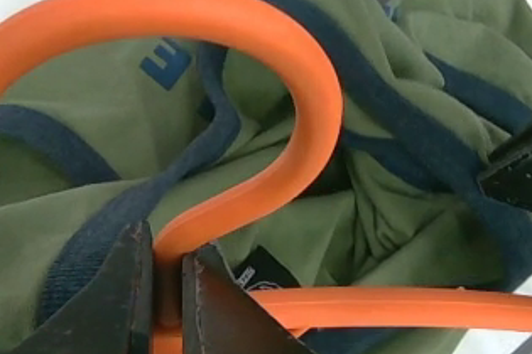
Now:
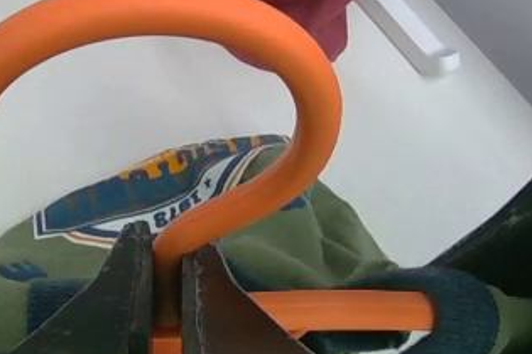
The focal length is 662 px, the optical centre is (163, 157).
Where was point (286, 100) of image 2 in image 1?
out of view
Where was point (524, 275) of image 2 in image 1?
moved
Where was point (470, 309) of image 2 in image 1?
moved
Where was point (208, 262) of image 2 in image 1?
on the gripper
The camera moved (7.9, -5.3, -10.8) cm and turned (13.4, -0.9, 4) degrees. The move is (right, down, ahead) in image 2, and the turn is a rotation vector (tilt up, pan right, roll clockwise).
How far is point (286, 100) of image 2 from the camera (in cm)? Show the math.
Same point in image 1: out of view, so can't triangulate
Depth: about 57.2 cm
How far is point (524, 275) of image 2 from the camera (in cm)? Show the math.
Same point in image 1: it moved, so can't triangulate
Depth: about 17.0 cm
